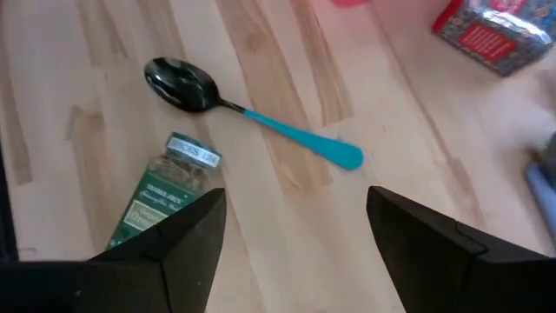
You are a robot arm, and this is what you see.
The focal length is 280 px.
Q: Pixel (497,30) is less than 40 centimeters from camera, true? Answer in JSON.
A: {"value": true}
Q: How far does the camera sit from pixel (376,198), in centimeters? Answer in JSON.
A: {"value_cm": 11.1}
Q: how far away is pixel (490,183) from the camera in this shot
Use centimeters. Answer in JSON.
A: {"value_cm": 23.7}
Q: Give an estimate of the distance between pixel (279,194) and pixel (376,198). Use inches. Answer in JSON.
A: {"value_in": 5.3}
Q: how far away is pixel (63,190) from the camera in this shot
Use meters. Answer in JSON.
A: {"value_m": 0.246}
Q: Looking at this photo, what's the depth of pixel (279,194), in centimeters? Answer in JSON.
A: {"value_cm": 24.1}
